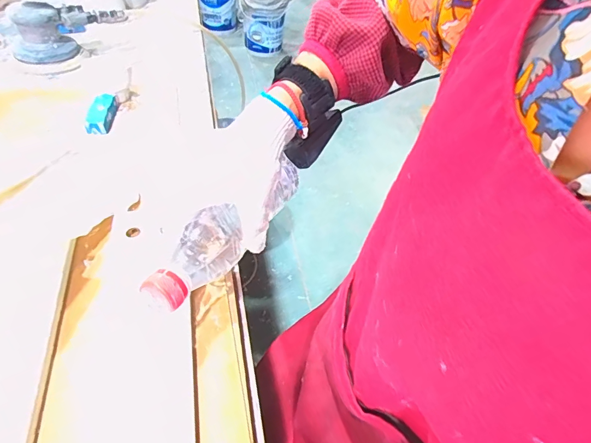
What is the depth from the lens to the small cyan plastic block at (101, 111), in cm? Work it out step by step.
Edges: (107, 93), (94, 134)
Actual size across the line of sight ≈ 6.0 cm
Size in pixels = √((107 − 94)² + (134 − 93)²) = 43 px
Focal length ≈ 370 px
Depth = focal length × actual size / size in pixels = 370 × 6.0 / 43 = 51.6 cm
